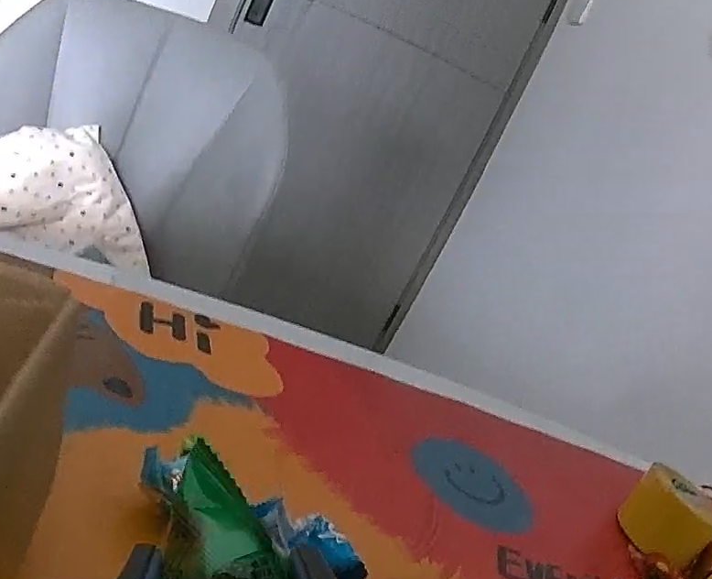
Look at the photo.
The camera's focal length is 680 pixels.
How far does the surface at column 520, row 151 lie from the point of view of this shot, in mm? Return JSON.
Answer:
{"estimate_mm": 1784}
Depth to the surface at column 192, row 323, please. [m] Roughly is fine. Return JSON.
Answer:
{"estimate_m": 0.44}
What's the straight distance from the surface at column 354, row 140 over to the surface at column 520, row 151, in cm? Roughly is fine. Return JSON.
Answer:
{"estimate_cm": 46}
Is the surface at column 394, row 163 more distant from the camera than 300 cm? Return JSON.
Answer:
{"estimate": false}
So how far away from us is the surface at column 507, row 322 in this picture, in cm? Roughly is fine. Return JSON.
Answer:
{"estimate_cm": 157}
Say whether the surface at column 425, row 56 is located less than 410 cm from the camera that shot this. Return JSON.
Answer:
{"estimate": true}
